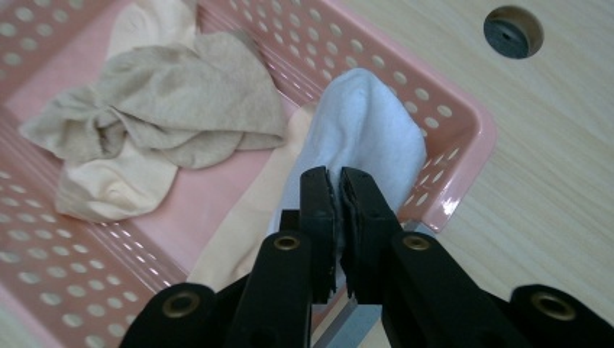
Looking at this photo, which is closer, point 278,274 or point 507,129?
point 278,274

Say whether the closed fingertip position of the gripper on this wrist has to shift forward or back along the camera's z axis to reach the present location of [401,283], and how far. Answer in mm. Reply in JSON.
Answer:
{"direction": "back", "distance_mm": 48}

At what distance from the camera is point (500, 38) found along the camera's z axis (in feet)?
0.883

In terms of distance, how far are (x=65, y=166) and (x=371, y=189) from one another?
0.752 ft

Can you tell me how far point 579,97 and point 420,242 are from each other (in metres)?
0.269

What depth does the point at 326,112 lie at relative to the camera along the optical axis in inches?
5.74

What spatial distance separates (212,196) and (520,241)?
0.224 metres

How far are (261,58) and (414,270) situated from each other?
0.687 ft

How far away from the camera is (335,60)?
0.661 feet

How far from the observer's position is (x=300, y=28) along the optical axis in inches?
7.87

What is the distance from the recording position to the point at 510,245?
0.225 metres

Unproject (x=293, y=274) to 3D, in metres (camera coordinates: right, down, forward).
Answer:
(-0.003, 0.020, 0.062)

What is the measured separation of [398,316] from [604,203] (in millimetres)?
260

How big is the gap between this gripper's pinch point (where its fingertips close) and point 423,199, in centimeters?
7.1

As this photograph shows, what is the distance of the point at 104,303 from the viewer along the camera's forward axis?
17.1 centimetres

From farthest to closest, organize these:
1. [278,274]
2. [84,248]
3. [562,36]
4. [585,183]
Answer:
[562,36], [585,183], [84,248], [278,274]

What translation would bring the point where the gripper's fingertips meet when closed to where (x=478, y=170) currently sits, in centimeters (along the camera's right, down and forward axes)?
(7.3, -0.8, 3.7)

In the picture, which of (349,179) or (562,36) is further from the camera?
(562,36)

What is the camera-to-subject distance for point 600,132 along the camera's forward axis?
24.2 centimetres

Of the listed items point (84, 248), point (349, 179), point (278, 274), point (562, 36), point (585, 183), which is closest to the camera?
point (278, 274)

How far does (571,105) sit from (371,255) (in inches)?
10.50

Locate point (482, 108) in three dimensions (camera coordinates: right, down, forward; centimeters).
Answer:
(8.7, -3.2, 15.5)

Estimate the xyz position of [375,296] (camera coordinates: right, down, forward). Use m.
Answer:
(0.017, 0.031, 0.079)

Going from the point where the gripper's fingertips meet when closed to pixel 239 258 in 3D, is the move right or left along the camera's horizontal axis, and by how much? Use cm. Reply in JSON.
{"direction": "left", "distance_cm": 5.4}

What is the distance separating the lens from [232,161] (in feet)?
0.754

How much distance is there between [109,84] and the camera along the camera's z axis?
0.201 meters

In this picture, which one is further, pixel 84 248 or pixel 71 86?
pixel 71 86
